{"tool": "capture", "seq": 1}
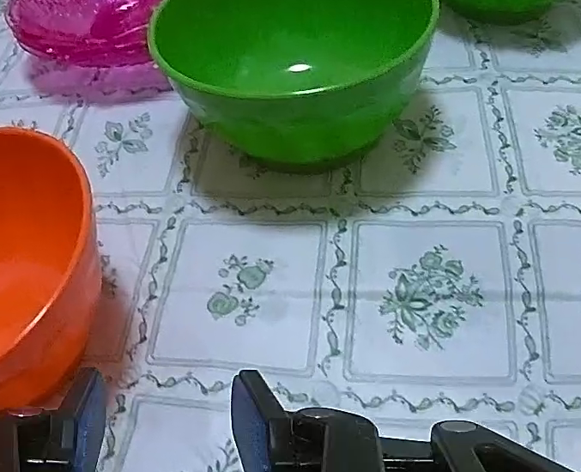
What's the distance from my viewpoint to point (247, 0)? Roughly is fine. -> ~36 cm
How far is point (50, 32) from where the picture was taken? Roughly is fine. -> ~41 cm
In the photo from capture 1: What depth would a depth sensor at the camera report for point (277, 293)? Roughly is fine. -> ~30 cm
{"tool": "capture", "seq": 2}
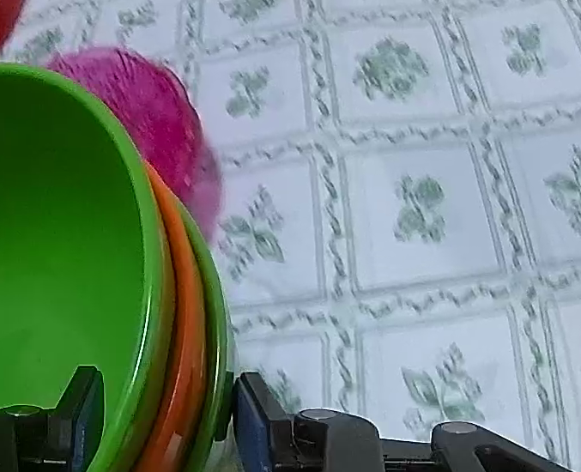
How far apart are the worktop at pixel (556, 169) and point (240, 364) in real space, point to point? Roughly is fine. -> ~19 cm
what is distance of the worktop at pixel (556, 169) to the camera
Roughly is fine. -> ~32 cm
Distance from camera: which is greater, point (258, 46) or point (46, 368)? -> Point (258, 46)
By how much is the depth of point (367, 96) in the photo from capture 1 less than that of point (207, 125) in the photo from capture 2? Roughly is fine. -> 11 cm
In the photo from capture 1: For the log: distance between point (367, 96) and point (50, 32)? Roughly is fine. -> ~26 cm
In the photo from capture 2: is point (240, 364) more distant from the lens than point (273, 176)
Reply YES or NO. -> NO
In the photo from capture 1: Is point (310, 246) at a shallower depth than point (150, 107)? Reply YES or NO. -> YES
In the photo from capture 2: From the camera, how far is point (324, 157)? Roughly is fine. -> ~35 cm
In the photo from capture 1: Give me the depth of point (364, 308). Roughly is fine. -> ~29 cm
